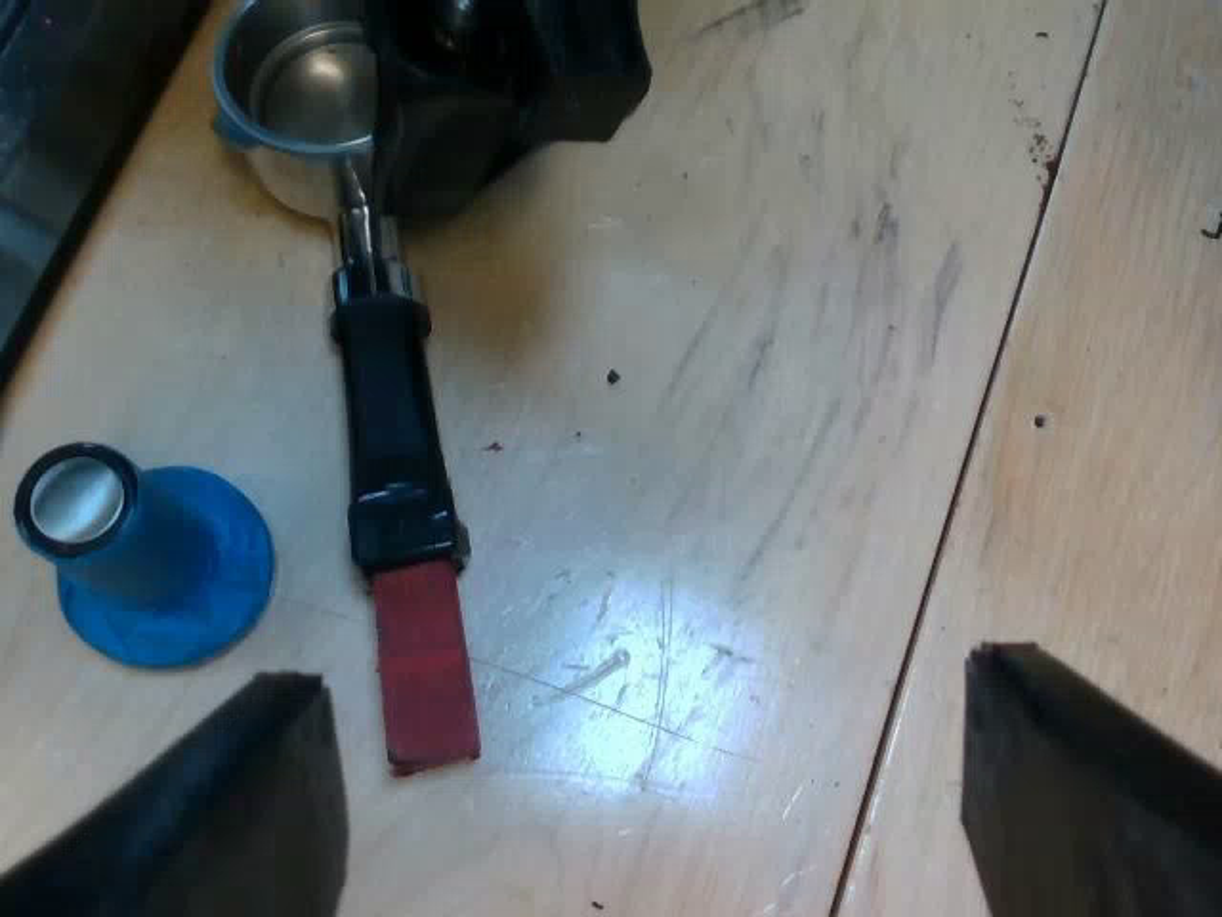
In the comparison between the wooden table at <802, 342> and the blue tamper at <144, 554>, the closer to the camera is the blue tamper.
